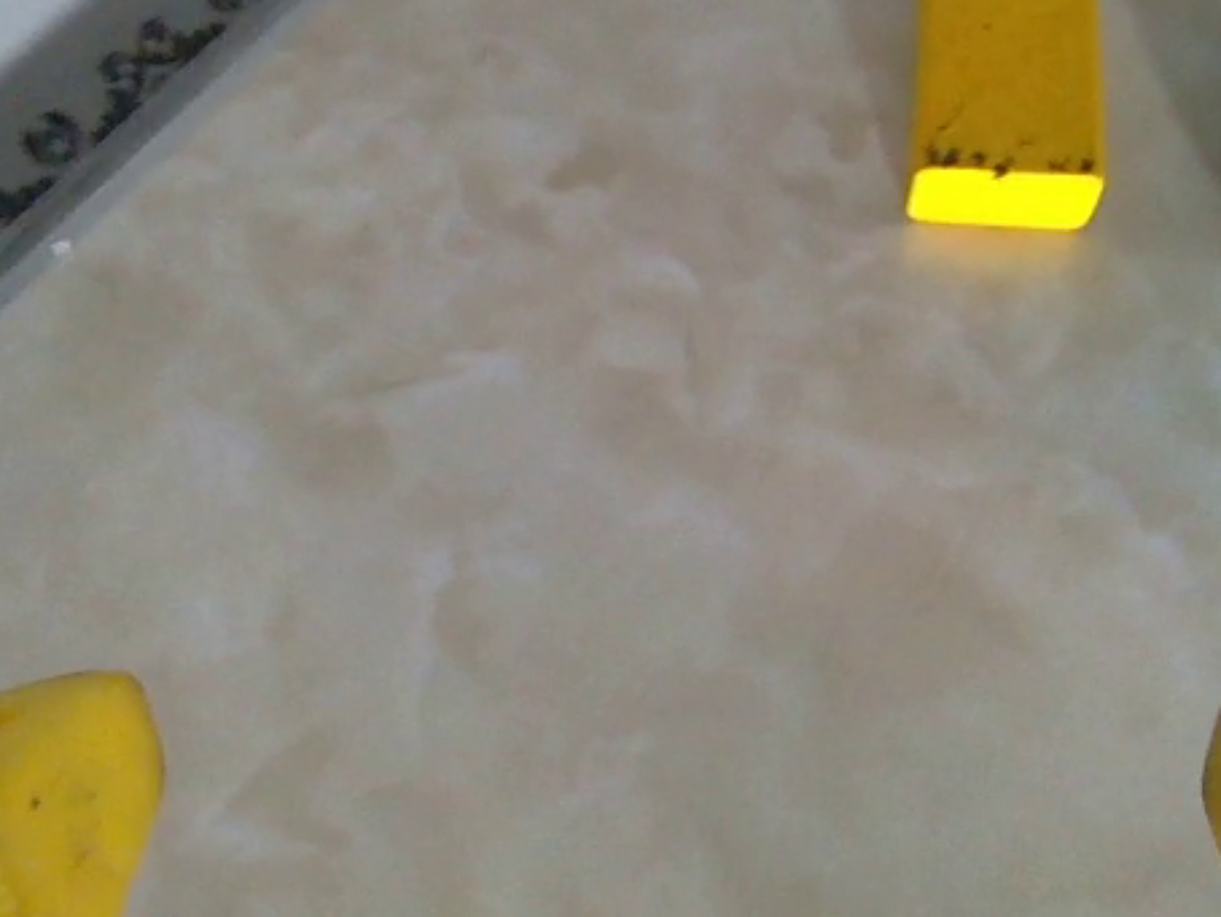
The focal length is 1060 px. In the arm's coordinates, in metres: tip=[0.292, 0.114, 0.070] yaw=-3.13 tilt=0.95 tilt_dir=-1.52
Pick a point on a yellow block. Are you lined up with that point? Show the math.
Yellow block: pixel (1007, 12)
Going straight down, the gripper lands at: (700, 802)
Error right in the image ≈ 0.054 m
Error up in the image ≈ 0.124 m
Image right, in the arm's axes = (cos(yaw), sin(yaw)) = (cos(-3.13), sin(-3.13)) = (-1.000, -0.012)
Image up, in the arm's axes = (-sin(yaw), cos(yaw)) = (0.012, -1.000)
Move = error right × image right + error up × image up = 0.054 × (-1.000, -0.012) + 0.124 × (0.012, -1.000) = (-0.053, -0.125) m
Goal = tip + move = (0.292, 0.114) + (-0.053, -0.125) = (0.239, -0.011) m
Length of the move = √((-0.053)² + (-0.125)²) = 0.136 m
Lined up (within 0.02 m)? 0.136 ≥ 0.02, so no
